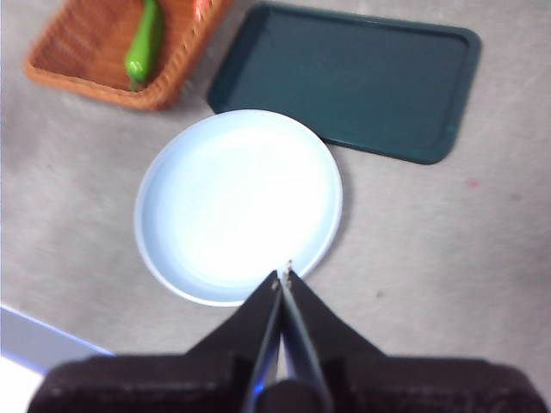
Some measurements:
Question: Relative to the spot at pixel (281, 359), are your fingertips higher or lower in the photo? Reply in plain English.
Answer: In the photo, the fingertips appear higher than the spot at pixel (281, 359).

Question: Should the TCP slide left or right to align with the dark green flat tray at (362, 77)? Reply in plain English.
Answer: The dark green flat tray at (362, 77) is positioned to the gripper's right.

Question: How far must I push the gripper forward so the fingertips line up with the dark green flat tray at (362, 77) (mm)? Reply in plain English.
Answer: Only counting the approach direction, the dark green flat tray at (362, 77) is forward of the fingertip plane by 318mm.

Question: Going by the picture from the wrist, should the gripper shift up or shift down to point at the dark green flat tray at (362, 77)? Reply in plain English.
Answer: To point straight at the dark green flat tray at (362, 77), the robot's hand shifts in its camera picture up.

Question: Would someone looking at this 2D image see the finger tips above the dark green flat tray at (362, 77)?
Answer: No.

